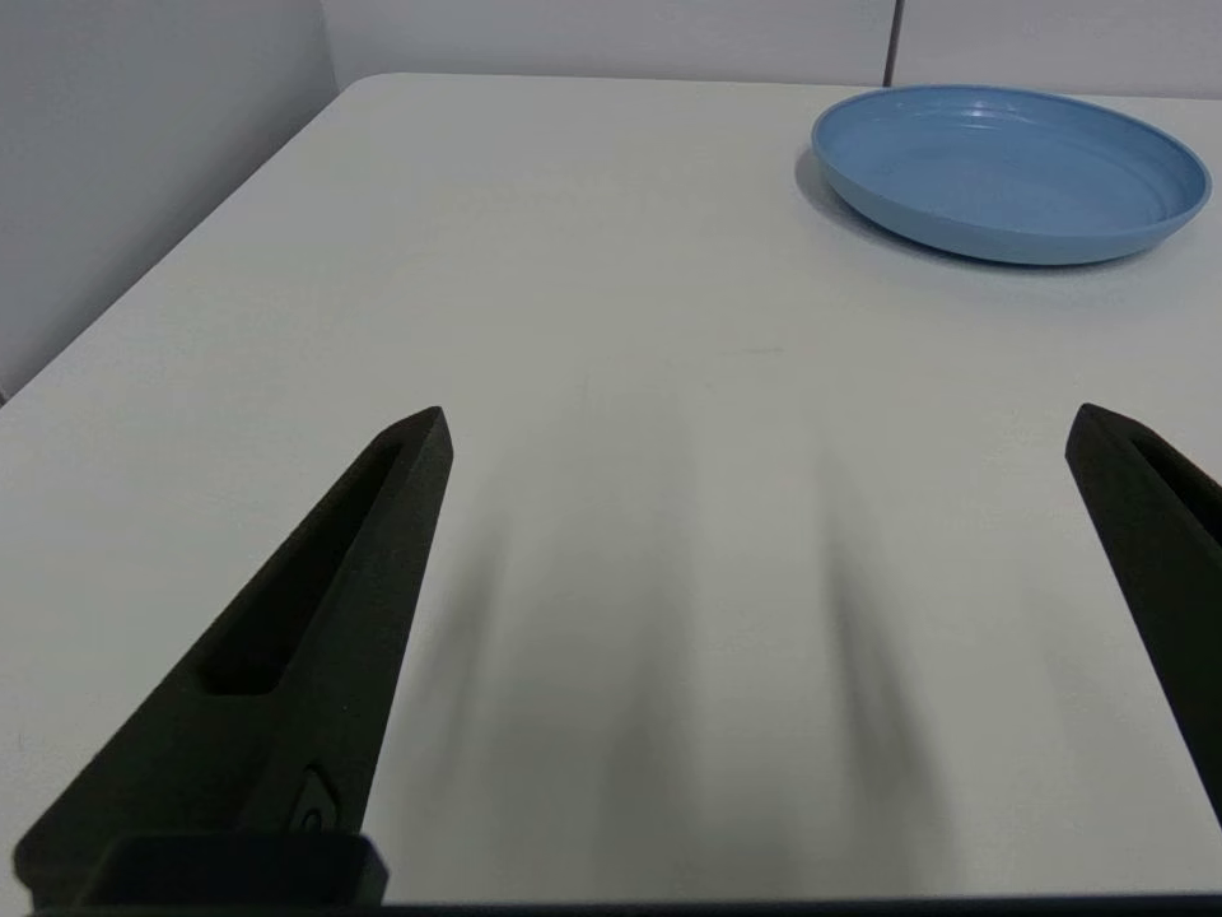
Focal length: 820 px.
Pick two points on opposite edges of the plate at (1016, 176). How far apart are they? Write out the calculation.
True size ≈ 19.4 cm
Edges: (815, 154), (1207, 197)
Size in pixels = √((1207 − 815)² + (197 − 154)²) = 394 px
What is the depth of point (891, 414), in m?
0.298
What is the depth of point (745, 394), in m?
0.305
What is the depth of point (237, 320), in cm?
33.4
